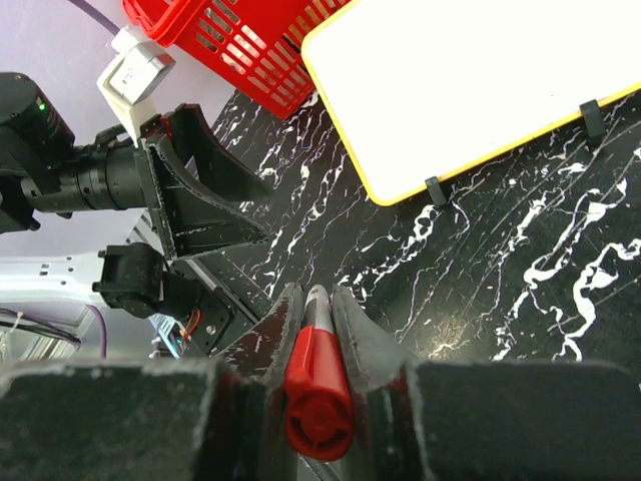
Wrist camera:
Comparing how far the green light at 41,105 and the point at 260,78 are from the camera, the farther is the point at 260,78.
